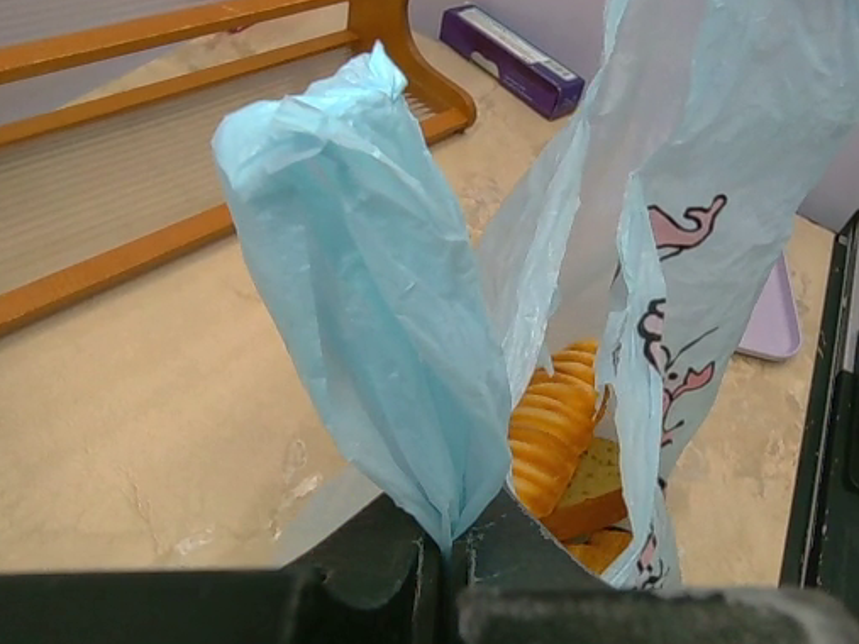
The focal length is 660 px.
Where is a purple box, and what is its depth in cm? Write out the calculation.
Pixel: (537, 77)
Endpoints: (498, 77), (524, 39)
Apparent size = sqrt((524 - 498)^2 + (77 - 39)^2) = 46 px
Real size: about 5.1 cm
Depth = focal length * real size / apparent size = 660 * 5.1 / 46 = 73.2 cm
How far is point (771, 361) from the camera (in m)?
0.588
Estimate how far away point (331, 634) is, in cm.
4.2
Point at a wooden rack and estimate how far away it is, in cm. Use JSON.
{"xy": [70, 199], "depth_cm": 51.6}
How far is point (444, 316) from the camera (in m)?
0.086
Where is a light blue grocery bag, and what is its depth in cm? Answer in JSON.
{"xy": [759, 114], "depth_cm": 23.3}
